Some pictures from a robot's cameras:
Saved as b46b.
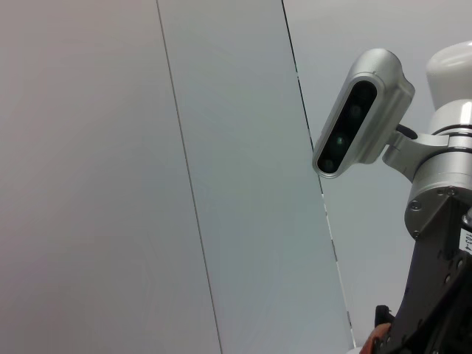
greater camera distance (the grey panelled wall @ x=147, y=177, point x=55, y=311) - The grey panelled wall @ x=147, y=177.
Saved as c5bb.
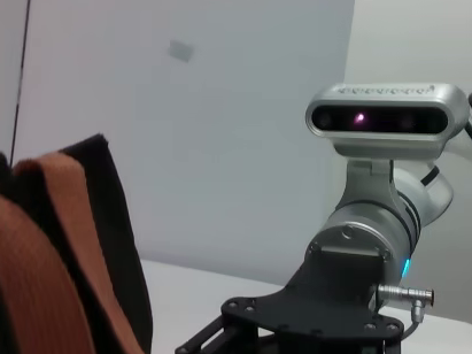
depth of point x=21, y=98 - 34.2 in.
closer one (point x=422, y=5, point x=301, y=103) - Point x=301, y=103.
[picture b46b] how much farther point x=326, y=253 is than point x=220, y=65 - 6.5 in.
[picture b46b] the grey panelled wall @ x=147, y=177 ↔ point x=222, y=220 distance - 5.7 in.
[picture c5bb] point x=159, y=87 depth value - 32.7 in.
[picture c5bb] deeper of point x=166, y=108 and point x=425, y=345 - Point x=166, y=108.
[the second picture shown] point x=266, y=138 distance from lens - 31.9 in.
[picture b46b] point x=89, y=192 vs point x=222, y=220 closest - Point x=89, y=192.
